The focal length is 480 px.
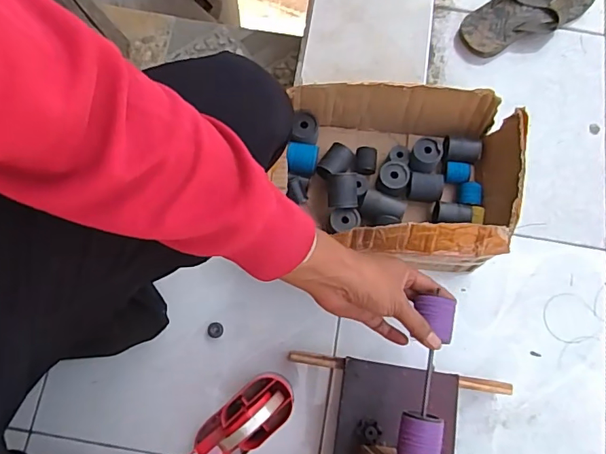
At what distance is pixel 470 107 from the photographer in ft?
2.370

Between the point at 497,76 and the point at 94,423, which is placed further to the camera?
the point at 497,76

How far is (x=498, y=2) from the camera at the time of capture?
2.758ft

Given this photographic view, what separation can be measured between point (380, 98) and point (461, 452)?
524mm

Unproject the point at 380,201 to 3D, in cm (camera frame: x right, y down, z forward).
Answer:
(11.5, -3.8, 71.6)

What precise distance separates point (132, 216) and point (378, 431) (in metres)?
0.422

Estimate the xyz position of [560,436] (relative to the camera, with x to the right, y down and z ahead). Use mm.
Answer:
(367, 299, 684)

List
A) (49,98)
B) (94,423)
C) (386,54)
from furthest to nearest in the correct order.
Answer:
(386,54) → (94,423) → (49,98)

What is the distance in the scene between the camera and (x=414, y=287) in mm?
548

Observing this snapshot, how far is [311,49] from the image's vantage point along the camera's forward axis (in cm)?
76.9

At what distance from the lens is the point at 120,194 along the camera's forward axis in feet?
1.126

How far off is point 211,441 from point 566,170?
0.682 meters

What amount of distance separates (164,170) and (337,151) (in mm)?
425

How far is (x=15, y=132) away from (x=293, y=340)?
0.502 m

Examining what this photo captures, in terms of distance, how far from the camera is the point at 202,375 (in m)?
0.690

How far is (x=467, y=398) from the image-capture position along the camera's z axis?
0.693 metres

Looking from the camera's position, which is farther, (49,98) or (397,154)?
(397,154)

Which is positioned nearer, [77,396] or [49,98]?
[49,98]

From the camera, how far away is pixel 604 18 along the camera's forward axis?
0.867 meters

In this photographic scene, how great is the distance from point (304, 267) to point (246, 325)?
11.35 inches

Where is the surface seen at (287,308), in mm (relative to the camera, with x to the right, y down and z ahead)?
(-23, 120, 709)

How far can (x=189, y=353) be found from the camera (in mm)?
697

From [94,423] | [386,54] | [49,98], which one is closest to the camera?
[49,98]
